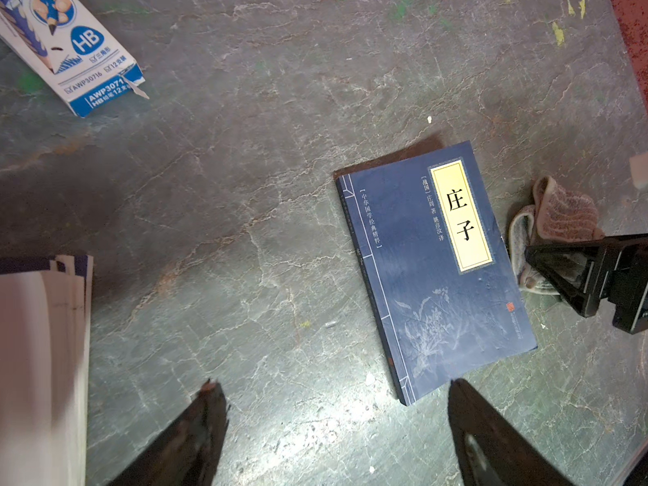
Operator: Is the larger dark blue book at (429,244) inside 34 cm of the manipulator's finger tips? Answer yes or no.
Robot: Yes
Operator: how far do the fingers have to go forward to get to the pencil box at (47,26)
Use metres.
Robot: Approx. 0.143 m.
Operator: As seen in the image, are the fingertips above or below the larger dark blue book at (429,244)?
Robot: In the image, the fingertips are below the larger dark blue book at (429,244).
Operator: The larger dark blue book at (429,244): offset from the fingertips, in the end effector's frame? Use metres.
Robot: The gripper should go 0.084 m to the right, 0.030 m down and 0.160 m forward.
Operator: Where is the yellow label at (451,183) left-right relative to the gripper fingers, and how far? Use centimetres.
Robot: From here, 10.9 cm to the right.
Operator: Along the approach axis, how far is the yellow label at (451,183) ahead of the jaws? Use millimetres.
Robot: 195 mm more.
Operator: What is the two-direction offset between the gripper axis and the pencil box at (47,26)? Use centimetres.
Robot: To center the pencil box at (47,26) on the tool axis, the gripper moves 17.7 cm to the left and 12.0 cm up.
